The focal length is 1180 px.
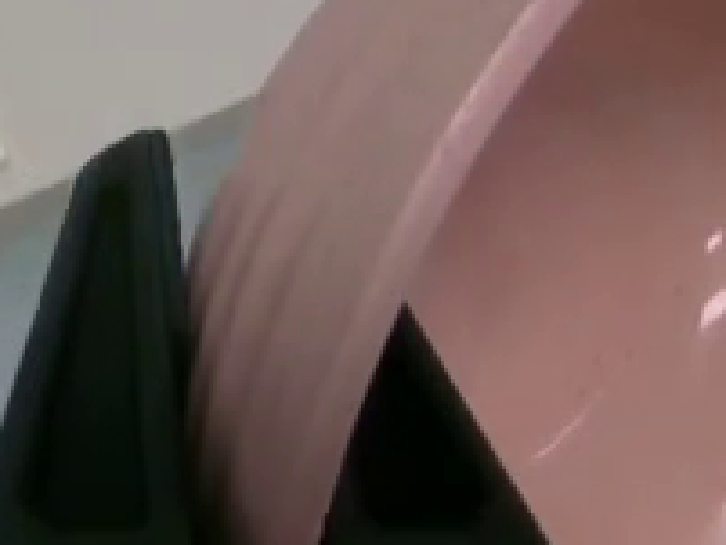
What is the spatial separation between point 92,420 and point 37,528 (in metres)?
0.010

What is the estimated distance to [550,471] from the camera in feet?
0.547

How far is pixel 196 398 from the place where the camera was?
0.283 ft

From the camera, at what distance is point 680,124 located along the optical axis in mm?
159

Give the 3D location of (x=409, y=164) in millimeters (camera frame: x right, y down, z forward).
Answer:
(2, -7, 74)

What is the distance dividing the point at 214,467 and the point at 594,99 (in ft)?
0.279

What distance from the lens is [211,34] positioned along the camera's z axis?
0.419m

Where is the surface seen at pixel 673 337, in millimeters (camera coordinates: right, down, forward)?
(40, 9, 171)

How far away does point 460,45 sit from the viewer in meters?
0.077

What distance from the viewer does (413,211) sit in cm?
7.3

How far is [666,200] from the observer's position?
0.164 meters

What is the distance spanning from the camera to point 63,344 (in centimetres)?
8.6

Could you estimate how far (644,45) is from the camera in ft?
0.487

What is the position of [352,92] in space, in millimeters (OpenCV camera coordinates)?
(-1, -13, 86)
